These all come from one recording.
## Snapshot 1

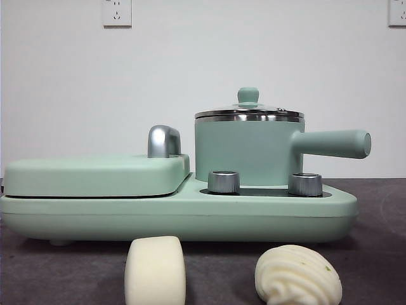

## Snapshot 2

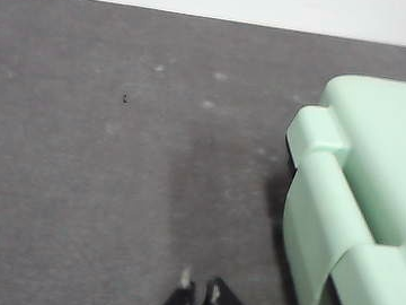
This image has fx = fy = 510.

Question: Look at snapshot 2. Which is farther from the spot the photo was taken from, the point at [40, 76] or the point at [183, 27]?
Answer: point at [183, 27]

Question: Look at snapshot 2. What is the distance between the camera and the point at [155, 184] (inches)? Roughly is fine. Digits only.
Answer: 14

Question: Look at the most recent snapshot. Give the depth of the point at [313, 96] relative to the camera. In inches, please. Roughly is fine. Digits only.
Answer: 21

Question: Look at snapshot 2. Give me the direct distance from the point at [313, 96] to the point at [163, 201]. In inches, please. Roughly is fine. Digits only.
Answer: 10

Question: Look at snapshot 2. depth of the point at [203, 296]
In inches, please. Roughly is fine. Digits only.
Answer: 11

